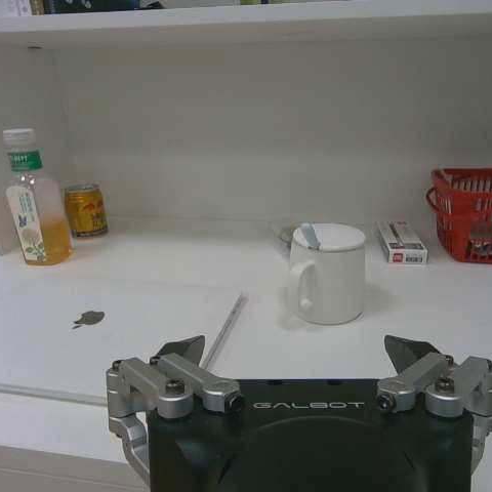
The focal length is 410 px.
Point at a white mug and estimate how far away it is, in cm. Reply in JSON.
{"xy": [327, 256], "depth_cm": 43.7}
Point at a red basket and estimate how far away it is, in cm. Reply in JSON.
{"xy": [486, 207], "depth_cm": 56.7}
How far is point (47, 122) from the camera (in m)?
0.76
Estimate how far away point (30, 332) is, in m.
0.44
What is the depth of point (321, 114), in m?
0.73
